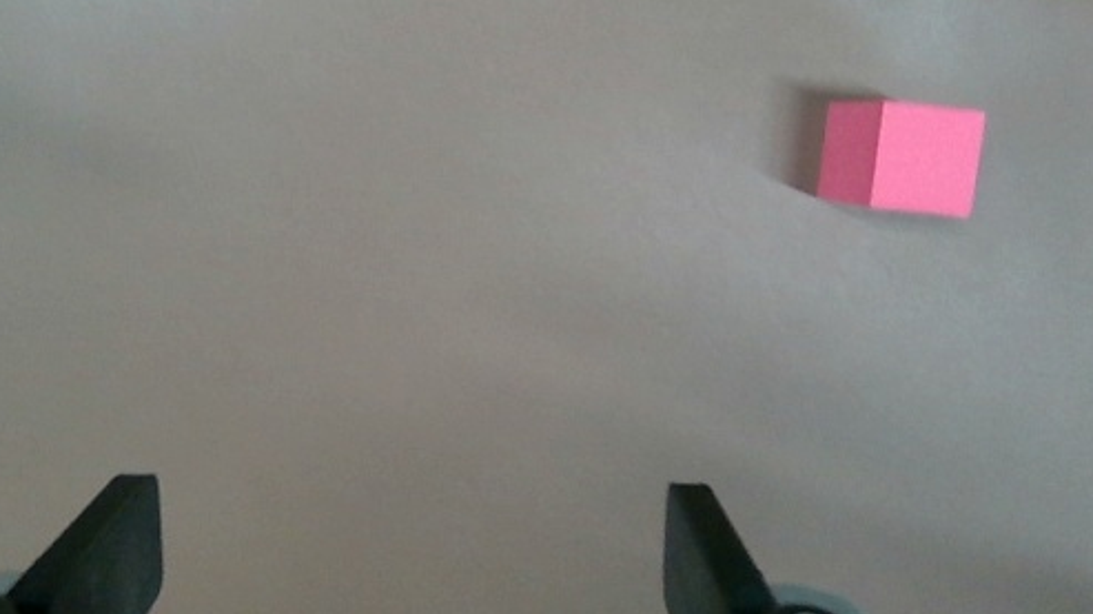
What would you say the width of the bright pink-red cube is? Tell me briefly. About 5.8 centimeters across.
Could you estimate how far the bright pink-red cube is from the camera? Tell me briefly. I'd say 47.0 centimeters.
